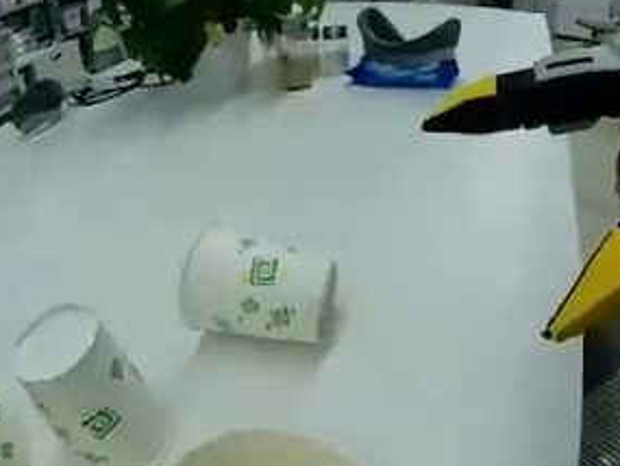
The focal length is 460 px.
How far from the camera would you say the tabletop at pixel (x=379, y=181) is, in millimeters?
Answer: 455 millimeters
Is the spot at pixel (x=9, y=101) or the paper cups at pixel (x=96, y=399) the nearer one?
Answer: The paper cups at pixel (x=96, y=399)
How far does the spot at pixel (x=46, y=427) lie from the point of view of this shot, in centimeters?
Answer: 25.3 centimeters
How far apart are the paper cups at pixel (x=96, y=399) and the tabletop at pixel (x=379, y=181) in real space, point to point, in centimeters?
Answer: 33.9 centimeters
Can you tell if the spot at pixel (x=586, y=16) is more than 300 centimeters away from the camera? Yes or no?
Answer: Yes
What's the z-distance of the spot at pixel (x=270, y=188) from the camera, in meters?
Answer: 0.472 meters
